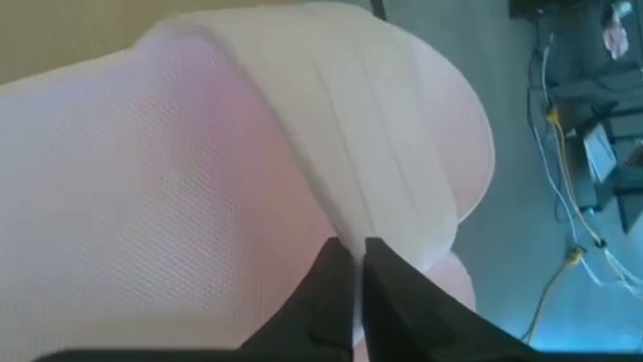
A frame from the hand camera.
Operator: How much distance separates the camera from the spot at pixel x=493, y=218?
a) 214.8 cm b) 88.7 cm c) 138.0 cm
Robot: a) 214.8 cm
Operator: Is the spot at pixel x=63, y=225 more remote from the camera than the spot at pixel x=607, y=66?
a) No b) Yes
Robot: a) No
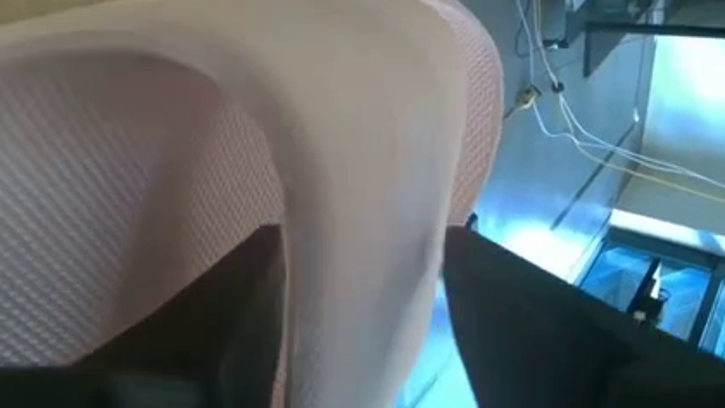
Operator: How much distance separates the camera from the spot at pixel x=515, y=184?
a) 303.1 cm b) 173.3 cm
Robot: a) 303.1 cm
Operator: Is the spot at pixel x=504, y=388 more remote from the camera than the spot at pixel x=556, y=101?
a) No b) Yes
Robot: a) No
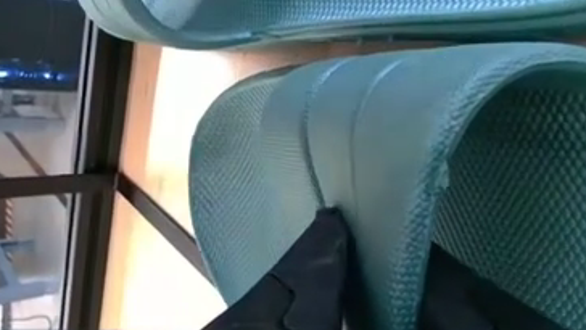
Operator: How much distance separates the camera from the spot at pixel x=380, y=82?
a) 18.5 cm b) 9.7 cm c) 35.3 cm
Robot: b) 9.7 cm
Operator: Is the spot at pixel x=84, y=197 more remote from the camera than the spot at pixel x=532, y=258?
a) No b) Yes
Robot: b) Yes
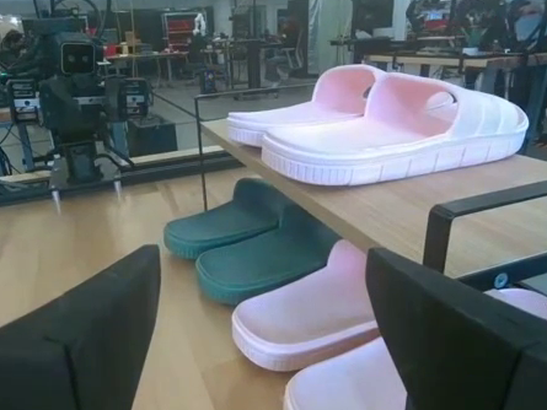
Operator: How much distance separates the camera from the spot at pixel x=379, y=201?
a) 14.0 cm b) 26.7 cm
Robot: b) 26.7 cm
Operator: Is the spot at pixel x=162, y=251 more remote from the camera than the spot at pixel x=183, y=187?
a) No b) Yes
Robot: a) No
